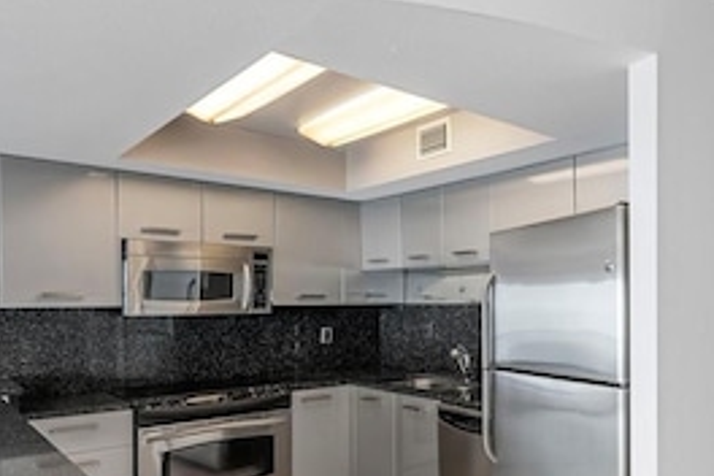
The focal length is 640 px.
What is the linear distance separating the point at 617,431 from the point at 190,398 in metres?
2.56

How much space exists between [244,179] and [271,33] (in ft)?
7.14

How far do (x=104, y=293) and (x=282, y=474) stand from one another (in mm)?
1348

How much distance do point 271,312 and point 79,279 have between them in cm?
113

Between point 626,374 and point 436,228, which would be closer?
point 626,374

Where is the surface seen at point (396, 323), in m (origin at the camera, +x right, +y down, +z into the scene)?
(0.33, 0.65, 4.82)

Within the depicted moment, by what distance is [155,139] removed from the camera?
3.77 metres

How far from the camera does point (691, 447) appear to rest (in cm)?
166

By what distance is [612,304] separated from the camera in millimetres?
1837

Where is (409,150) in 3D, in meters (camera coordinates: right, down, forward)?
(0.33, -0.47, 3.65)

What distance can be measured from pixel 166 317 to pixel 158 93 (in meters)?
2.05

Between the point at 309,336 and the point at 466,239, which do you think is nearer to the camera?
the point at 466,239

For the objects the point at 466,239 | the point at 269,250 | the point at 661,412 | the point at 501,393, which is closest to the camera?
the point at 661,412

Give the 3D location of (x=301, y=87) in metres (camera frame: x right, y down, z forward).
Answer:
(-0.20, -0.69, 3.34)

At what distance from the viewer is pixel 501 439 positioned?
244 centimetres

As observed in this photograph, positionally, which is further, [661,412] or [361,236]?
[361,236]

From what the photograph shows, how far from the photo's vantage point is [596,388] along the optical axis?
74.2 inches

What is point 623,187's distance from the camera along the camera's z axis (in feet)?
8.66

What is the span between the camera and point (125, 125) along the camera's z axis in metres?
3.03

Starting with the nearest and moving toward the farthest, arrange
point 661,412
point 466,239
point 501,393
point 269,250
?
1. point 661,412
2. point 501,393
3. point 466,239
4. point 269,250

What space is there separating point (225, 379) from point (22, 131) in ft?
5.94

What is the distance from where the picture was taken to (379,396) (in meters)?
3.90

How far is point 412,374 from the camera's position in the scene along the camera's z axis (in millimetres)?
4303
